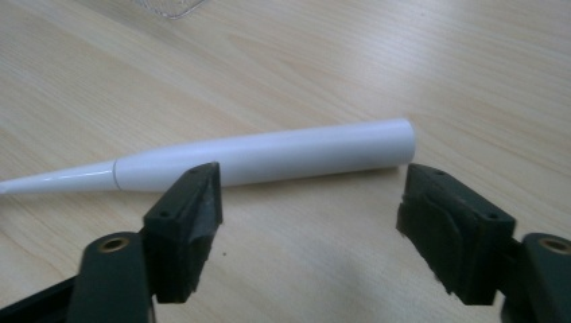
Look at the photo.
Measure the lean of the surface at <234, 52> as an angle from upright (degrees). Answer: 90
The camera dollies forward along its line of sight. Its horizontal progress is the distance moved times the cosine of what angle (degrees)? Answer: 59
